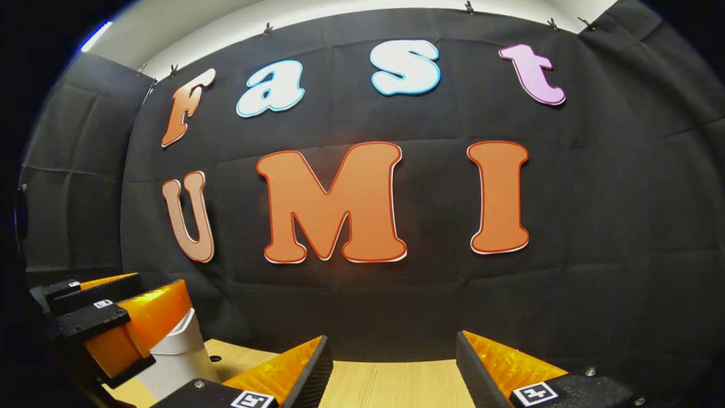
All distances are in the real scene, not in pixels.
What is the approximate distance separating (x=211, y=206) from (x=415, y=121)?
23.08 inches

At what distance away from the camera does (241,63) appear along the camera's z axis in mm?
704

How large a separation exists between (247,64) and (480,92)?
2.495ft

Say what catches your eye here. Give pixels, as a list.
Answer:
- bin (180, 353)

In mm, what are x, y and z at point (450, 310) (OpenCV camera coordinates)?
(198, 273, 503)

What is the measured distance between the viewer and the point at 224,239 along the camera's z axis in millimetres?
605

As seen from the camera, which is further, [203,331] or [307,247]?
[203,331]

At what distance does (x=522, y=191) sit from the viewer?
1.588 ft

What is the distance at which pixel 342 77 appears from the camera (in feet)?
1.970

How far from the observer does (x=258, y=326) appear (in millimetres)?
599

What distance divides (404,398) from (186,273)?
0.726 m

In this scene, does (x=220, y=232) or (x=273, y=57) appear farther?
(x=273, y=57)

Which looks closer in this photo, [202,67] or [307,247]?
[307,247]

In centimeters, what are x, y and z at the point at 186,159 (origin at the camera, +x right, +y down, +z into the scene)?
(-57.2, -17.7, 66.2)

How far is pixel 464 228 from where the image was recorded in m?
0.499

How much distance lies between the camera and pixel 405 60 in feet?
1.900

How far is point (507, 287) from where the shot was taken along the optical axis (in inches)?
18.89

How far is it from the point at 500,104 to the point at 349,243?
1.728ft
